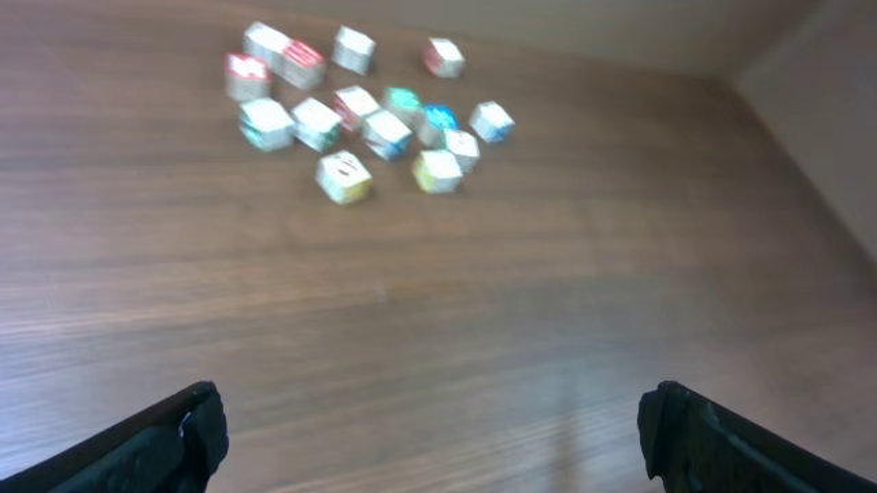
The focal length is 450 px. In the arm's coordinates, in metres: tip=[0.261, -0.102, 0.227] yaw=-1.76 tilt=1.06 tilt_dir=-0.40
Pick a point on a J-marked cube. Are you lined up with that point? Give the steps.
J-marked cube: pixel (343, 173)
Going straight down, the gripper lands at: (306, 487)
Error right in the picture: about -0.012 m, ignoring height (the point only appears right of the landing spot because of the viewpoint)
Error up in the picture: about 0.241 m
Picture right, in the arm's axes = (cos(yaw), sin(yaw)) = (cos(-1.76), sin(-1.76)) = (-0.188, -0.982)
Picture up, in the arm's axes = (-sin(yaw), cos(yaw)) = (0.982, -0.188)
Move = error right * picture right + error up * picture up = -0.012 * (-0.188, -0.982) + 0.241 * (0.982, -0.188) = (0.239, -0.034) m
Target = tip + move = (0.261, -0.102) + (0.239, -0.034) = (0.500, -0.136) m
Distance to move = sqrt(0.239^2 + (-0.034)^2) = 0.241 m
Lined up (within 0.02 m)? 0.241 >= 0.02, so no
